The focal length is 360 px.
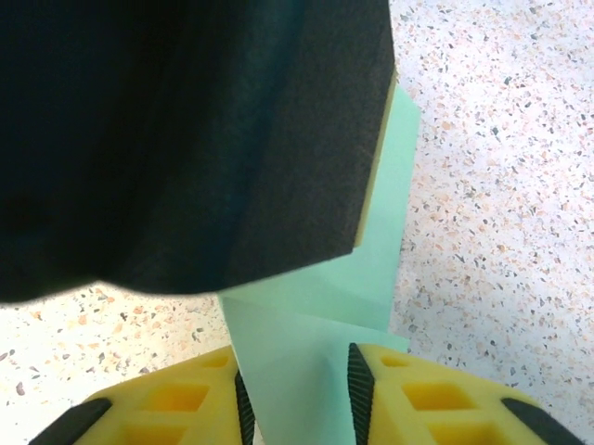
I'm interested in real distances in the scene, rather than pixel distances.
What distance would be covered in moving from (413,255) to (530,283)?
60 mm

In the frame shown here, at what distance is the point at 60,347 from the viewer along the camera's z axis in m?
0.119

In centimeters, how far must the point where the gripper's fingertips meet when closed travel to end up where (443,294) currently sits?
8.5

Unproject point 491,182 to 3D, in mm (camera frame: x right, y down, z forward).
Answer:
(91, -21, 171)

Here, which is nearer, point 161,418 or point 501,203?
point 161,418

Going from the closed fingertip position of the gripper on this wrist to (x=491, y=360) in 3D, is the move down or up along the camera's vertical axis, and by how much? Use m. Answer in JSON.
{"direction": "down", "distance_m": 0.022}

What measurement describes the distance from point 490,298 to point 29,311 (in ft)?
0.583

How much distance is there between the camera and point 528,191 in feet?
0.573

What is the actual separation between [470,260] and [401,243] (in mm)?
34

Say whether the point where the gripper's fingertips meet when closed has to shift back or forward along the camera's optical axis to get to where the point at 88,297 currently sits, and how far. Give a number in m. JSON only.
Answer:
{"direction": "forward", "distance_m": 0.031}

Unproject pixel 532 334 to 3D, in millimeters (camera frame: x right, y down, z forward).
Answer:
(103, 48, 159)

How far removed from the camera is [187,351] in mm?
127

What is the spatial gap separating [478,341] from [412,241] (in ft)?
0.166

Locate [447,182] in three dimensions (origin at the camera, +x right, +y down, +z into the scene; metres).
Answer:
(0.068, -0.020, 0.165)

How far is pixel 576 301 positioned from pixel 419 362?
0.139 meters

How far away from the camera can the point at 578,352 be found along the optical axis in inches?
6.39

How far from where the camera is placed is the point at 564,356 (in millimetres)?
160

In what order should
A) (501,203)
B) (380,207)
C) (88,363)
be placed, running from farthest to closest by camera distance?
1. (501,203)
2. (380,207)
3. (88,363)

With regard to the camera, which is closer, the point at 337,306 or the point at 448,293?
the point at 337,306

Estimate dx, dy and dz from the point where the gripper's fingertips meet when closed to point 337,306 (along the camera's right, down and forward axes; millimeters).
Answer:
(13, -6, 37)

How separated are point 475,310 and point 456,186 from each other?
5.5 cm

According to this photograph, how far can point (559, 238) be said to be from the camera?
0.173 metres

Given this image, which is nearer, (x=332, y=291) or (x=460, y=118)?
(x=332, y=291)

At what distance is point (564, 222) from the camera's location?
6.92 inches

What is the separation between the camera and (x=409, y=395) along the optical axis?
0.069 metres

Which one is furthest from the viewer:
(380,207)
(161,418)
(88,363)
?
(380,207)

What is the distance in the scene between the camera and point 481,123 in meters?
0.177
